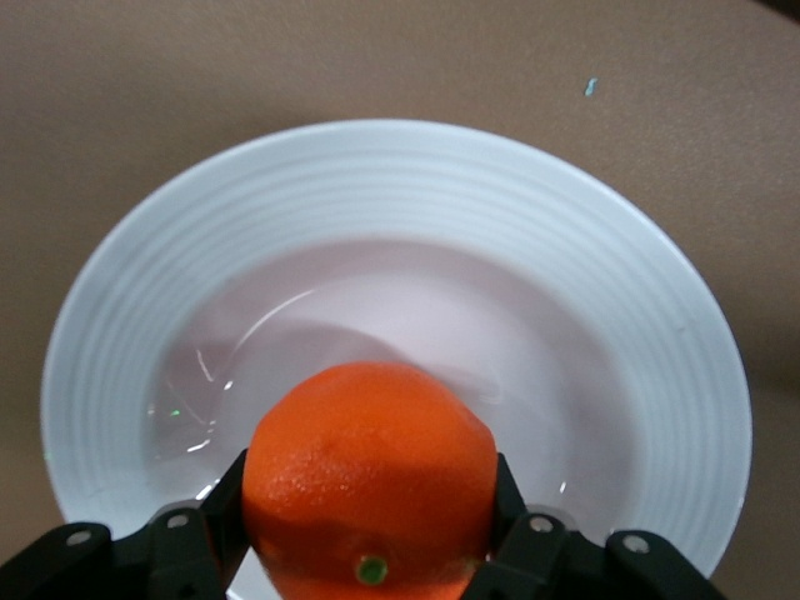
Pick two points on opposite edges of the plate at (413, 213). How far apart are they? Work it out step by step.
Actual size ≈ 19.6 cm
Edge pixels: (59, 315), (740, 359)
Size in the image = √((740 − 59)² + (359 − 315)²) = 682 px
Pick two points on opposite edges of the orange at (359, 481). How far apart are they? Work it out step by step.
Actual size ≈ 6.3 cm
Edge pixels: (243, 481), (495, 481)
Size in the image = 495 − 243 = 252 px
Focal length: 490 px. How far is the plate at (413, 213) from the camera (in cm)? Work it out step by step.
Depth = focal length × actual size ÷ size in the image = 490 × 19.6 ÷ 682 = 14.1 cm
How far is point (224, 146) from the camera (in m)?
0.15
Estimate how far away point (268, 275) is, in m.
0.15
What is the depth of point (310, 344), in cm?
16.4
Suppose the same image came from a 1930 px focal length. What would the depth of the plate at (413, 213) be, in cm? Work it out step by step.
Depth = focal length × actual size ÷ size in the image = 1930 × 19.6 ÷ 682 = 55.5 cm
